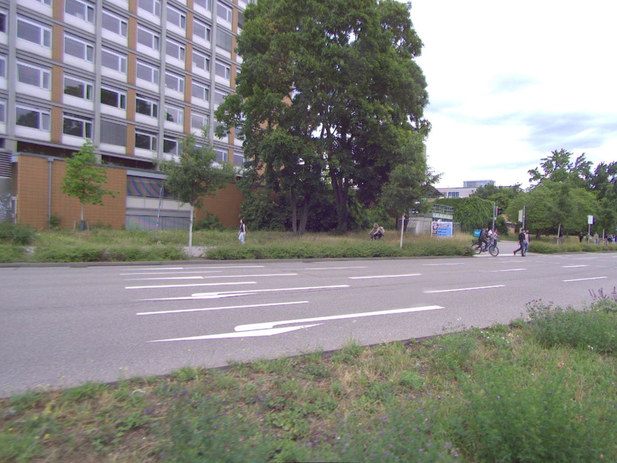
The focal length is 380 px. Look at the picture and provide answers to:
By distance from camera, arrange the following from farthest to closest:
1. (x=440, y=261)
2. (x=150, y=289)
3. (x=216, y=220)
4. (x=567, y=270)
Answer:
1. (x=216, y=220)
2. (x=440, y=261)
3. (x=567, y=270)
4. (x=150, y=289)

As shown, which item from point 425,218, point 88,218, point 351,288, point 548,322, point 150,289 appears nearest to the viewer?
point 548,322

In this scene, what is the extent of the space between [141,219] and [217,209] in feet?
22.6

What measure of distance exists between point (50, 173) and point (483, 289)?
27.0m

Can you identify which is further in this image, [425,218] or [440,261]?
[425,218]

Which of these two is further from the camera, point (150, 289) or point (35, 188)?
point (35, 188)

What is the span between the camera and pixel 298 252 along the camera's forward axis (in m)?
17.6

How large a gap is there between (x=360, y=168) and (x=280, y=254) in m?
16.1

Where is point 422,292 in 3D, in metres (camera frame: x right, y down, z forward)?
(2.58, 1.33, 8.52)

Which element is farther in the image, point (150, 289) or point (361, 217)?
point (361, 217)

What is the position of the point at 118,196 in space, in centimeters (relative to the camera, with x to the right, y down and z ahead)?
(-1399, -245, 2844)

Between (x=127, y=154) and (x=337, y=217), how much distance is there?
23843mm

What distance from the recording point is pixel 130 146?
4145 cm

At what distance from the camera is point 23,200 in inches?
955

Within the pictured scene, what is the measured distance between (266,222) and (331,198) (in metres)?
7.11

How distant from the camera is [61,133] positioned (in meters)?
36.5

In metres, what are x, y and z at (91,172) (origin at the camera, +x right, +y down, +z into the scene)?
(-12.16, -3.17, 21.74)

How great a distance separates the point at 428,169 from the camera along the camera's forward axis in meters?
20.8

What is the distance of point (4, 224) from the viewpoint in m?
17.8

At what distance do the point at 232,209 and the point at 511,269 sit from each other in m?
26.4

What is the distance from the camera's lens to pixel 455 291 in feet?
28.6

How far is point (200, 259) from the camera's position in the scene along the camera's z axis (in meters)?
15.2

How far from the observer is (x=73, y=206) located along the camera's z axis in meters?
26.3
